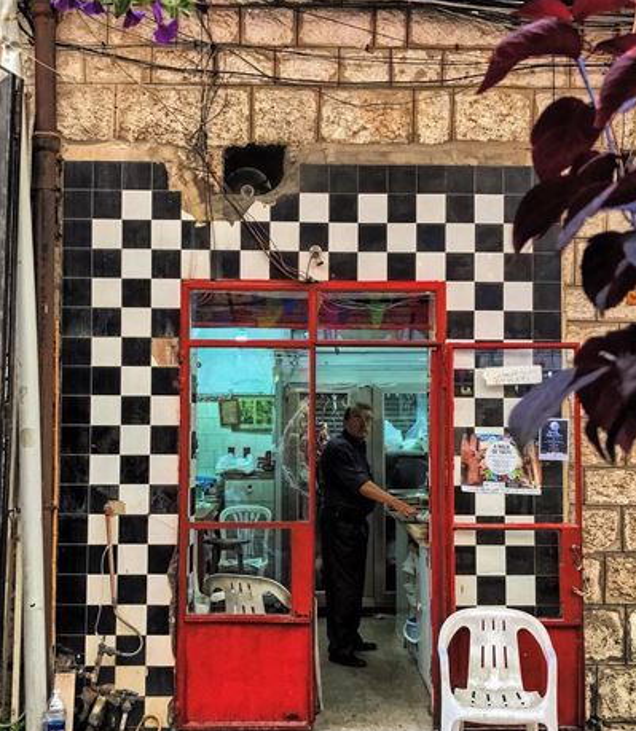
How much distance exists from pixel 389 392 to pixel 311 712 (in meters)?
3.34

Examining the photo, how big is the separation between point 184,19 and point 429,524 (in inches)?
124

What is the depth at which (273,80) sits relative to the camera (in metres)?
5.02

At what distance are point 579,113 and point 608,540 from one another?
4140 mm

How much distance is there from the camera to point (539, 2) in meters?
1.41

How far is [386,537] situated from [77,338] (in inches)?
146

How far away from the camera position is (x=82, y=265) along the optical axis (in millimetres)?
4942

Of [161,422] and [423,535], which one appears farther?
[423,535]

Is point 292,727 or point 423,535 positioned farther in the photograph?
point 423,535

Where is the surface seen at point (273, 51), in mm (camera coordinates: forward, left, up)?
(5030, 250, 1755)

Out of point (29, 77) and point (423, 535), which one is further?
point (423, 535)

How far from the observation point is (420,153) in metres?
5.06

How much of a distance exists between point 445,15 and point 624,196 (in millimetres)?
4285

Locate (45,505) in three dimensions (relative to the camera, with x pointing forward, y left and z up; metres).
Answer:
(4.80, 1.42, -0.73)

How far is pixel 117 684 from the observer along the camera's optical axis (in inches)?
192

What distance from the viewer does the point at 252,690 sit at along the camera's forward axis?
4.91 metres

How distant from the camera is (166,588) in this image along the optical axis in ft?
16.1

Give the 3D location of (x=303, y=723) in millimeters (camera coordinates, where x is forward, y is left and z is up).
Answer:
(4900, 76, -1875)

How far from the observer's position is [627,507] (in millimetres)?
5027

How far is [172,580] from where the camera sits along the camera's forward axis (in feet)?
16.1

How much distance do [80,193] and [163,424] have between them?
1.34 metres
